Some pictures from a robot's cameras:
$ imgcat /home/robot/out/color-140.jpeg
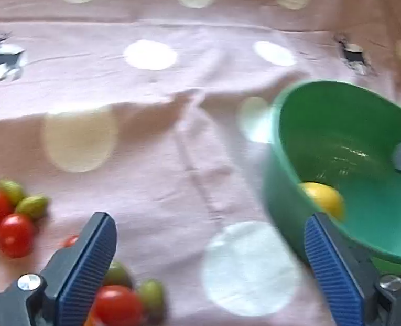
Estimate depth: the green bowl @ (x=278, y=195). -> 22.8 cm
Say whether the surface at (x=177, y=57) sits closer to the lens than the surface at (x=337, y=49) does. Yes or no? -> Yes
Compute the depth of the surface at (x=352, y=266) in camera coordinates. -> 8.3 cm
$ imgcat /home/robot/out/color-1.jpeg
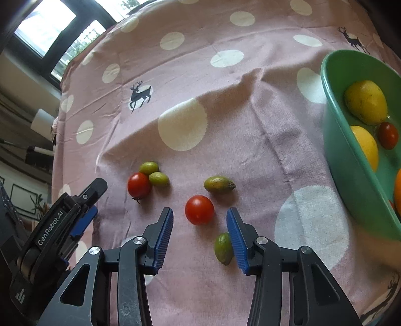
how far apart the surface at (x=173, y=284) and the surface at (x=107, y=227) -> 12.2 cm
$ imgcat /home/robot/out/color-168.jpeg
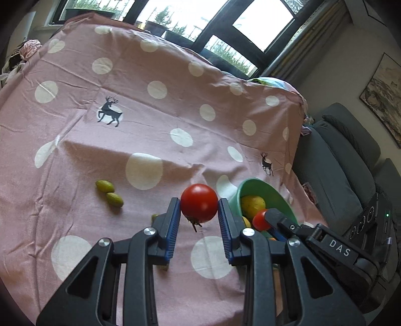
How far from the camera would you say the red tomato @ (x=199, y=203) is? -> 11.9 cm
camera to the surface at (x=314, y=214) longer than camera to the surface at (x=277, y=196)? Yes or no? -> Yes
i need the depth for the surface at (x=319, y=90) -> 97.3 cm
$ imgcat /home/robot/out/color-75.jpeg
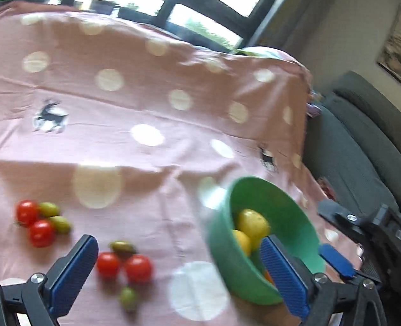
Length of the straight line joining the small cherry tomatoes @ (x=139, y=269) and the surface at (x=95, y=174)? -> 13.1 cm
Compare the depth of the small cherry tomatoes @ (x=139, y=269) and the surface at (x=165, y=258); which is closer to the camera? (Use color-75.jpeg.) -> The small cherry tomatoes @ (x=139, y=269)
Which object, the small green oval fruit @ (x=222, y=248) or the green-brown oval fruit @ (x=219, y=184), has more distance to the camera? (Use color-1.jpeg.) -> The green-brown oval fruit
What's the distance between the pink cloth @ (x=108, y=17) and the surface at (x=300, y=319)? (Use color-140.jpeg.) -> 44.8 cm
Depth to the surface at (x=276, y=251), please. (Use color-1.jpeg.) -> 6.7 cm
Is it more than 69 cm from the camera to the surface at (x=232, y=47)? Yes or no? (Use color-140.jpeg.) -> No
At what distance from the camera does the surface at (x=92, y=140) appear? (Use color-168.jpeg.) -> 21.6 cm
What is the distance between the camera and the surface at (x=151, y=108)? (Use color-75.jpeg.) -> 45.4 cm
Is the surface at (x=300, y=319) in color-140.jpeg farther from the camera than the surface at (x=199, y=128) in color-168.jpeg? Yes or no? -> No
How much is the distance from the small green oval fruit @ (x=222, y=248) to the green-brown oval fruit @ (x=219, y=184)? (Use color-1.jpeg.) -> 5.8 cm
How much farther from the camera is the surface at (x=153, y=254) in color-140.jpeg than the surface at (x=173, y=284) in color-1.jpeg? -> 9.1 cm
